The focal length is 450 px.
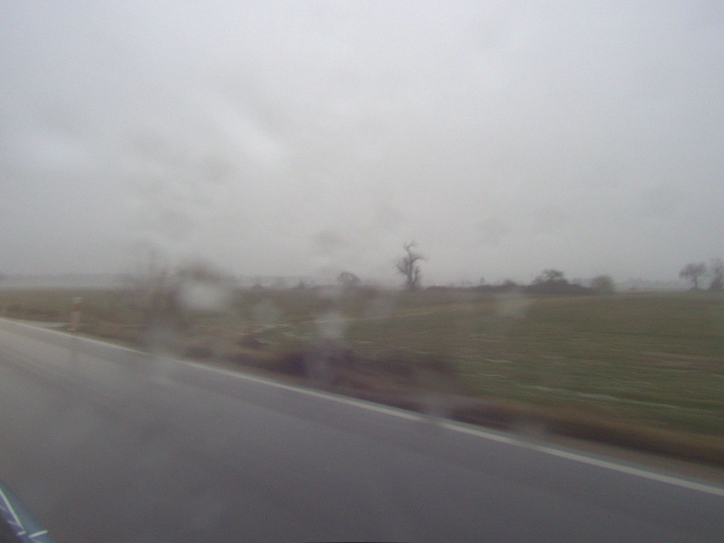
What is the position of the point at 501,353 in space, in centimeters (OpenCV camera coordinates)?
(519, 297, 1689)

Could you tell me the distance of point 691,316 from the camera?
36445mm

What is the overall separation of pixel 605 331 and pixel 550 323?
5748 mm

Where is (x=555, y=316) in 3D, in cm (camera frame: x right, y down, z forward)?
(1506, 342, 3522)

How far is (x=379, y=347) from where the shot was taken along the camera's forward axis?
1845cm

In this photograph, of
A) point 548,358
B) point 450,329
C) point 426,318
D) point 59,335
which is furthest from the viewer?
point 426,318

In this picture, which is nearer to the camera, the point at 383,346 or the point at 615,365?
the point at 615,365

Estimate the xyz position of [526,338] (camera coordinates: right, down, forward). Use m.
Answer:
(7.81, 3.08, 21.49)

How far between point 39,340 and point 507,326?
2287 cm

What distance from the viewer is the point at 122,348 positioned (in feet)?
37.9

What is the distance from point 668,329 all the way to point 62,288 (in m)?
29.3

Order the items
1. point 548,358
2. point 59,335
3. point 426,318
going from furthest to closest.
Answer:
point 426,318 → point 548,358 → point 59,335

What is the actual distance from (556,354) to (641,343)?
21.0 ft

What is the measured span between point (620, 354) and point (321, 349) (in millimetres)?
10853

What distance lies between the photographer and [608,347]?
17.7 metres

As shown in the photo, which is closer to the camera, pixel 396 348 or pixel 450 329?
pixel 396 348

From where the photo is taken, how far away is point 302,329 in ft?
78.3

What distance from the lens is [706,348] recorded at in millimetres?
17541

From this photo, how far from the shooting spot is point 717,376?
40.4ft

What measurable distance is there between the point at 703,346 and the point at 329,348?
49.1 ft

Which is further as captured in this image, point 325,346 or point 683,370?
point 325,346

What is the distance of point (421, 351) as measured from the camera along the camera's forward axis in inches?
687

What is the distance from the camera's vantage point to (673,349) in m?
17.6
